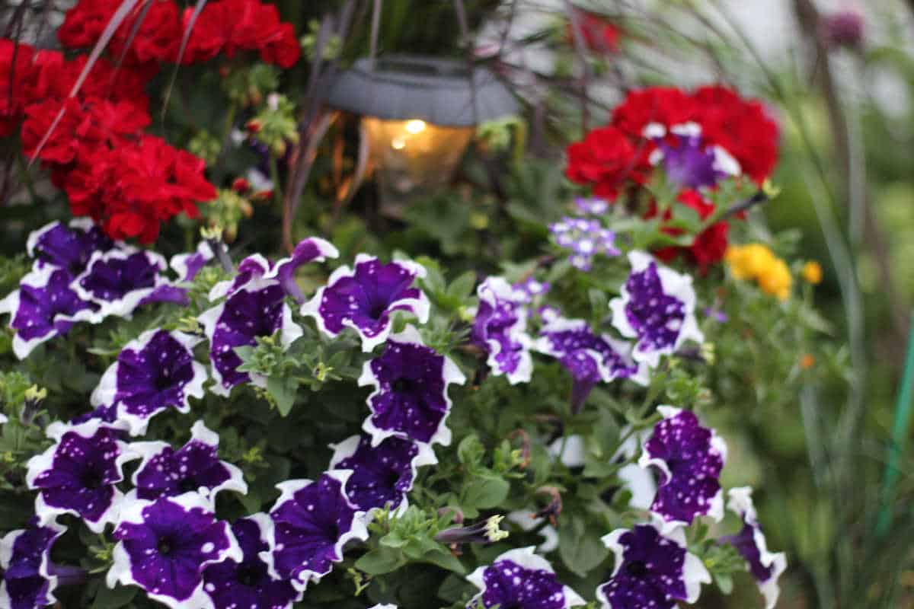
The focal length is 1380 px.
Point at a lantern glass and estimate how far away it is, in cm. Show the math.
Location: (413, 154)
Opposite edges: (371, 159), (465, 149)
Apparent span = √((465 − 371)² + (159 − 149)²) = 95 px
Actual span ≈ 5.9 cm
Depth = focal length × actual span / apparent span = 1380 × 5.9 / 95 = 85.7 cm
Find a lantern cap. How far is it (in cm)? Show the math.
Location: (421, 91)
Opposite edges: (328, 84), (516, 102)
Apparent span = √((516 − 328)² + (102 − 84)²) = 189 px
Actual span ≈ 11.1 cm
Depth = focal length × actual span / apparent span = 1380 × 11.1 / 189 = 81.0 cm
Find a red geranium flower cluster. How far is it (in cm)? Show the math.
Location: (682, 151)
Opposite edges: (568, 159), (777, 146)
Apparent span = √((777 − 568)² + (159 − 146)²) = 209 px
Actual span ≈ 12.8 cm
Depth = focal length × actual span / apparent span = 1380 × 12.8 / 209 = 84.5 cm
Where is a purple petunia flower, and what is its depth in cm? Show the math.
Location: (369, 298)
Opposite edges: (302, 314), (424, 275)
Apparent span = √((424 − 302)² + (314 − 275)²) = 128 px
Actual span ≈ 6.2 cm
Depth = focal length × actual span / apparent span = 1380 × 6.2 / 128 = 66.8 cm
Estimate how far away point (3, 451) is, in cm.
67.0
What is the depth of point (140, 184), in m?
0.724
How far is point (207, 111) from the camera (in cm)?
82.6
